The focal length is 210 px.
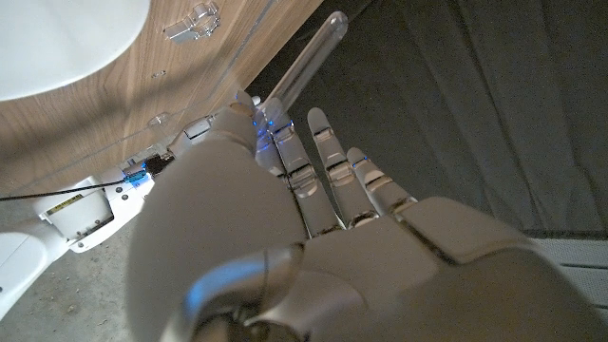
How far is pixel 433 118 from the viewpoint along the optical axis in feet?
1.974

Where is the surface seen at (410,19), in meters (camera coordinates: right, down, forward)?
(0.268, -0.347, 0.508)

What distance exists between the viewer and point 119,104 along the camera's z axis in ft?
1.258

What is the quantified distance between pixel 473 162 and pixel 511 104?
165 mm

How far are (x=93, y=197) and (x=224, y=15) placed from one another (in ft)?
1.063

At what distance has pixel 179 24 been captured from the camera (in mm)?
293

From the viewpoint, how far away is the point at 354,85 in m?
0.683

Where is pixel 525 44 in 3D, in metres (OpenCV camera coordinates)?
(0.457, -0.246, 0.427)

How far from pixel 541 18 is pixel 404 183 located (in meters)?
0.494

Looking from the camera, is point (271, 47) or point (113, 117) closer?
point (113, 117)

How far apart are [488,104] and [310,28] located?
0.524 metres

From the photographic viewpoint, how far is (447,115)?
578 millimetres

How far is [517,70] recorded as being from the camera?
1.494 ft

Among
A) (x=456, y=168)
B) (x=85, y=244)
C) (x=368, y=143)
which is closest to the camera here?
(x=85, y=244)

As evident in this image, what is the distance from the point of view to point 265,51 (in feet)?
2.150

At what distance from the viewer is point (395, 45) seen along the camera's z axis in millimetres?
555

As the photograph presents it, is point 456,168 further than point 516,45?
Yes

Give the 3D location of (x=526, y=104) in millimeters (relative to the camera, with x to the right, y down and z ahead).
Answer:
(512, -148, 476)

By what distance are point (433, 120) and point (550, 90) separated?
8.48 inches

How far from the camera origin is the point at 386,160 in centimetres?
77.4

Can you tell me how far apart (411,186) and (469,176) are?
176mm

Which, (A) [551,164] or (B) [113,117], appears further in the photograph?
(A) [551,164]

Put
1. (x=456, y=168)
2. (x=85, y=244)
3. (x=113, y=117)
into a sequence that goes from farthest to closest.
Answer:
1. (x=456, y=168)
2. (x=113, y=117)
3. (x=85, y=244)
